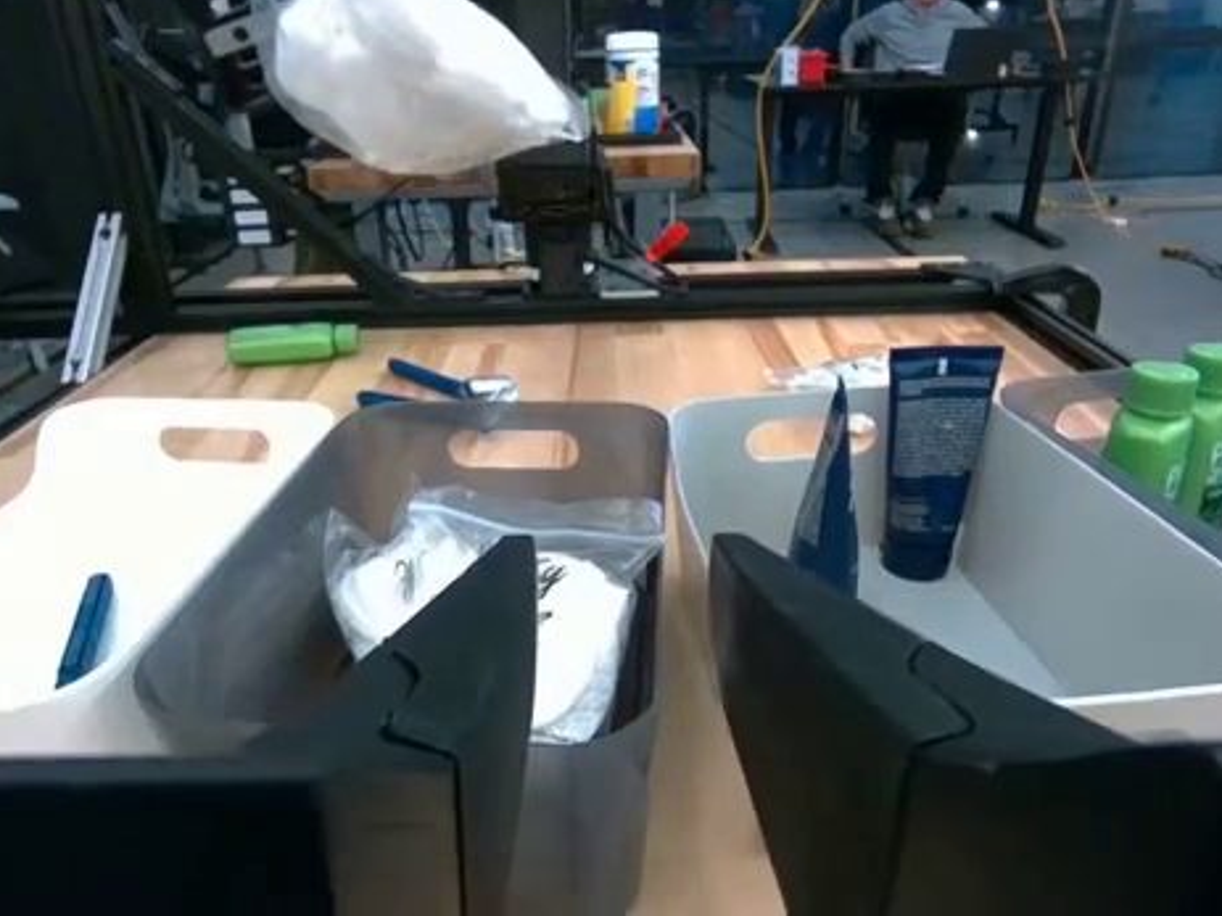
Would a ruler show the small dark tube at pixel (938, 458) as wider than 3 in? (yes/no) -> No
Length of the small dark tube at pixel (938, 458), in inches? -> 4.0
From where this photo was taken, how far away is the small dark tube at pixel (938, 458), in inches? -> 14.0
